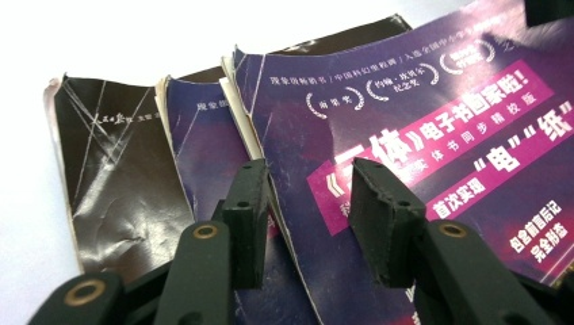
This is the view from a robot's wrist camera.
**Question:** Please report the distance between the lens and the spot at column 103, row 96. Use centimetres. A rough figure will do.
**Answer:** 13 cm

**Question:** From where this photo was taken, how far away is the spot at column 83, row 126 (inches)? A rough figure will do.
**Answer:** 5 in

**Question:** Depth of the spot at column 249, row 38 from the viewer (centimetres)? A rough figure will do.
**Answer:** 18 cm

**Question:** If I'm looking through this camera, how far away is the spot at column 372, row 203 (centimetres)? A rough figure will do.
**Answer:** 8 cm

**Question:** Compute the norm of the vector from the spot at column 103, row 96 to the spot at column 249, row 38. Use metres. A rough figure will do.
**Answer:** 0.09 m

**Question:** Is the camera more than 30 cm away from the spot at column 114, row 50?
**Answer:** No

